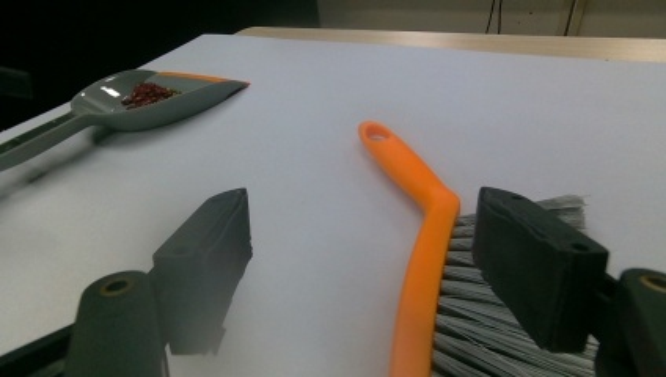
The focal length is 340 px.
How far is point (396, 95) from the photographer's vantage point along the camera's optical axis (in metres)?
0.313

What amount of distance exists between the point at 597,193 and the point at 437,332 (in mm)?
130

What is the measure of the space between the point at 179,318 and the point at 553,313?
7.4cm

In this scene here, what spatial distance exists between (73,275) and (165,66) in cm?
39.6

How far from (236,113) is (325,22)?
1.558m

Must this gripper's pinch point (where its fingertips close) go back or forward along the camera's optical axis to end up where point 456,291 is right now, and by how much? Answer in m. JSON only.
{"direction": "forward", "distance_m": 0.032}

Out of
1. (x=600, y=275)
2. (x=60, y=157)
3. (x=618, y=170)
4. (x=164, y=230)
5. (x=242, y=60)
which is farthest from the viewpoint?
(x=242, y=60)

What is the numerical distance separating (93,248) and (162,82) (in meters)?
0.285

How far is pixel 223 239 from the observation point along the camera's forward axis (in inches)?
3.09

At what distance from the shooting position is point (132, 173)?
11.86 inches

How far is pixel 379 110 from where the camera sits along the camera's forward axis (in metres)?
0.298

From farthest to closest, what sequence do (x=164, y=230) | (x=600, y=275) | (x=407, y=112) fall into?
(x=407, y=112) > (x=164, y=230) > (x=600, y=275)

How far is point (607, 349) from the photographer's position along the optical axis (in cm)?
6.2

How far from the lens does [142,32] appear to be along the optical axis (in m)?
0.783

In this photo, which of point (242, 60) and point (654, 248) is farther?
point (242, 60)

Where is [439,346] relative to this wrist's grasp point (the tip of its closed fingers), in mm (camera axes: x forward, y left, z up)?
(17, -32, -54)

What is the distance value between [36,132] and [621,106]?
1.619 ft

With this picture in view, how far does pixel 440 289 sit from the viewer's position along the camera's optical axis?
0.146 m

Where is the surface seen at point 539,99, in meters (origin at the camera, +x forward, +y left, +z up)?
(0.265, -0.162, 0.069)

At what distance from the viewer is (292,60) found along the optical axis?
42.9 centimetres

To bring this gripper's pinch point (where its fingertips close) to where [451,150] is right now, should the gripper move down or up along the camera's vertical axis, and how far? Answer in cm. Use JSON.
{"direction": "up", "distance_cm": 3.3}

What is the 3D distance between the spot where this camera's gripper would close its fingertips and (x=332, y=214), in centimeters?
10.4

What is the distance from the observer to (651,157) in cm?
20.0

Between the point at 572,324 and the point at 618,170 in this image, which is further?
the point at 618,170

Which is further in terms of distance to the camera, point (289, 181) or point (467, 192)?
point (289, 181)

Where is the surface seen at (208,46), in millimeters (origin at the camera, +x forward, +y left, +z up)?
(555, 203, 231)

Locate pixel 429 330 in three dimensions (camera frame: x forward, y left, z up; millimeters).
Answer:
(131, -37, -55)
